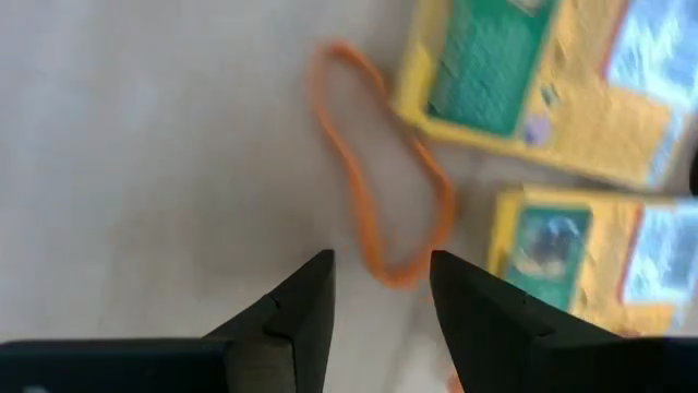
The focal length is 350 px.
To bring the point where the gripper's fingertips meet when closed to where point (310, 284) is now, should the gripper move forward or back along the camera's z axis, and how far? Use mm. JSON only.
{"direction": "back", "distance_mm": 29}

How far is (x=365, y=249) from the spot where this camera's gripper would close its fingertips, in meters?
0.007

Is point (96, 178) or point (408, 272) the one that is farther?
point (408, 272)

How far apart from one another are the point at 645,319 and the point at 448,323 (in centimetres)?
10.4

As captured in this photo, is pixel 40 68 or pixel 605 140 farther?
pixel 605 140

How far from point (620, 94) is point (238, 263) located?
13.0 centimetres

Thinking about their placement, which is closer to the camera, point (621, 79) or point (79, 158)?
point (79, 158)

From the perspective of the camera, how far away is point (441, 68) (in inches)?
3.79

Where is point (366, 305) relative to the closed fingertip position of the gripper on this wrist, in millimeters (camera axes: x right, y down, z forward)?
(-5, 16, 8)

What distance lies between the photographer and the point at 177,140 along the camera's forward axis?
0.300 ft

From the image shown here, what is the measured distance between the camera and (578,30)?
0.103m

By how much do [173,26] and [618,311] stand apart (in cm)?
17.6

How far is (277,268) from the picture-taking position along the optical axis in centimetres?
10.6

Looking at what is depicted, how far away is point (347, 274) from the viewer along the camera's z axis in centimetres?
11.3

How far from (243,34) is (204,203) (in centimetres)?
4.6

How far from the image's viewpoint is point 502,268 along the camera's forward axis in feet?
0.376

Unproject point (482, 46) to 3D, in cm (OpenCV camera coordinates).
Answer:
(3.6, -4.3, 9.7)

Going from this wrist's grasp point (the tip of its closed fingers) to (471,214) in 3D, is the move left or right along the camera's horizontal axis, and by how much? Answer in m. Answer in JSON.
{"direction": "right", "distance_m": 0.031}

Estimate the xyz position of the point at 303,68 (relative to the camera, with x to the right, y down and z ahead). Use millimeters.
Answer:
(-13, -36, 96)

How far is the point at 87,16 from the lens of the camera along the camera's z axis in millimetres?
81

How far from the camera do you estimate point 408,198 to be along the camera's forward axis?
113mm

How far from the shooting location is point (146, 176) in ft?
0.299

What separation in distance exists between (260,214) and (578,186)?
11.2 cm

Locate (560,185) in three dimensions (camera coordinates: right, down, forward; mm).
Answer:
(75, -5, 126)

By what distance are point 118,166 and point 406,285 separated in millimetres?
91
